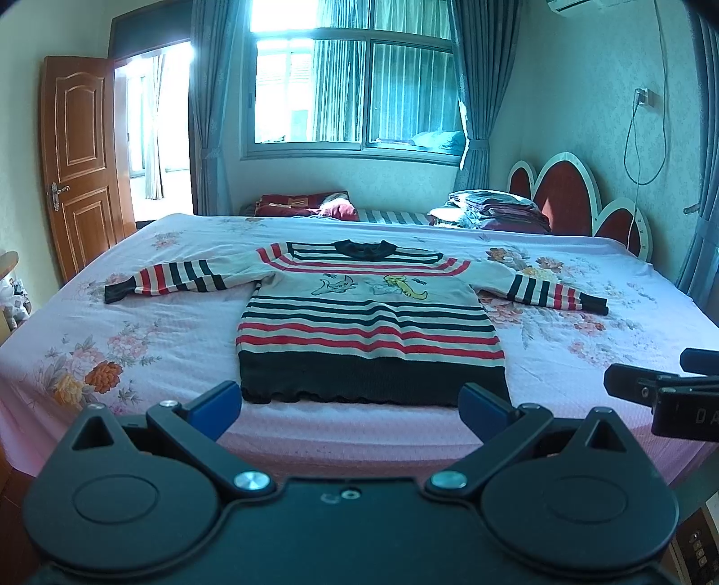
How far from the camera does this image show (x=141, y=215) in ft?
10.25

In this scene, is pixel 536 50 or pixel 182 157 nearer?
pixel 536 50

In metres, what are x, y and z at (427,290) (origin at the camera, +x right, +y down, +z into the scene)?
(0.154, -0.029, 0.677)

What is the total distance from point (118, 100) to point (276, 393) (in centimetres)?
299.1

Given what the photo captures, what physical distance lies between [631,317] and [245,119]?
2.50m

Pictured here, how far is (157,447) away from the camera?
0.08 meters

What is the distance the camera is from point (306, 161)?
223.4 centimetres

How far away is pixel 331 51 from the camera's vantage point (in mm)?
1924

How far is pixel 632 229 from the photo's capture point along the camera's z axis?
108.9 cm

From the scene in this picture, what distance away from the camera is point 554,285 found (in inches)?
28.60

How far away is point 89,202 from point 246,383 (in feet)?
8.21

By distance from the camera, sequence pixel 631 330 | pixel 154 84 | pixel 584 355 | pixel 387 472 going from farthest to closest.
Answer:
pixel 154 84 > pixel 631 330 > pixel 584 355 > pixel 387 472

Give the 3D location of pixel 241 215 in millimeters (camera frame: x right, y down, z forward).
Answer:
(-788, -643, 2252)

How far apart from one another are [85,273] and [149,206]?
3408 millimetres

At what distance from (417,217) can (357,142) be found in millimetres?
706

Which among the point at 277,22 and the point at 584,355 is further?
the point at 277,22

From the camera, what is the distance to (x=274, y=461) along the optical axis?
1.096ft

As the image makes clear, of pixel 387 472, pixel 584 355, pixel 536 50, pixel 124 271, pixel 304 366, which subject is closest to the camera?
pixel 387 472

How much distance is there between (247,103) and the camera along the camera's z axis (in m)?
2.03

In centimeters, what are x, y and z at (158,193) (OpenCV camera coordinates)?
(-242.9, -140.3, 352.8)

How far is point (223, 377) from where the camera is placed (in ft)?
1.39

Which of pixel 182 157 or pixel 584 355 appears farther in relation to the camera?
pixel 182 157

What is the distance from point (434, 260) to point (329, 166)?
5.714ft
